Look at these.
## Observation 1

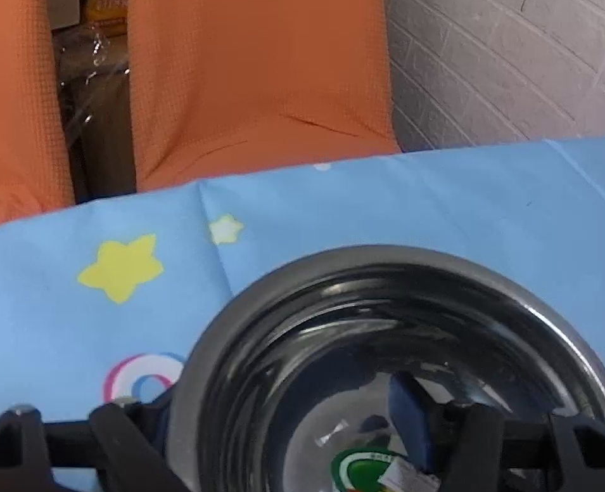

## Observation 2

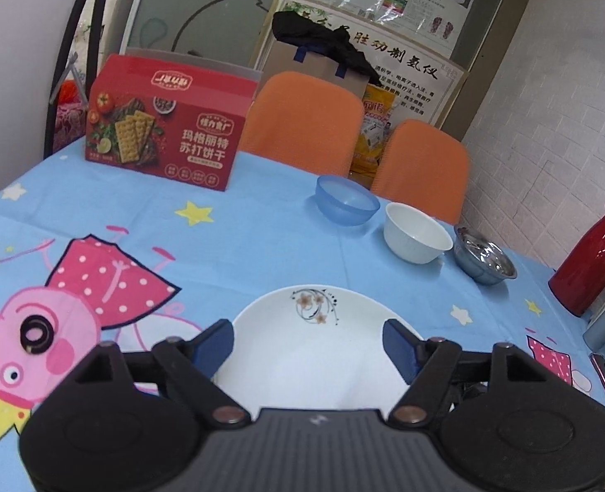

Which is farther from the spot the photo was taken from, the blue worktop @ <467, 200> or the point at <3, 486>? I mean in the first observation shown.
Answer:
the blue worktop @ <467, 200>
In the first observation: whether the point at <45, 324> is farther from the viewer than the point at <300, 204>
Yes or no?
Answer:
no
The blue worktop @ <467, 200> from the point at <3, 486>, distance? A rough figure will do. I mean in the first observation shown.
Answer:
25 cm
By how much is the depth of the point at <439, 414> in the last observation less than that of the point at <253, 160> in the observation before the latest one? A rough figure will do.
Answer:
60 cm
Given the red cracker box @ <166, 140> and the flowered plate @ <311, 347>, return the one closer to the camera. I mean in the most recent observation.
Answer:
the flowered plate
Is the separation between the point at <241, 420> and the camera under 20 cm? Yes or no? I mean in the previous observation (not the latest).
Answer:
yes
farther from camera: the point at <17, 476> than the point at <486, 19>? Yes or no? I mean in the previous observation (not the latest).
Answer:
no
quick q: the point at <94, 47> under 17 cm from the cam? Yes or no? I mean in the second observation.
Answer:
no
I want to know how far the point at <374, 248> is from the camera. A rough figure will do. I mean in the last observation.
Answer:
43 cm
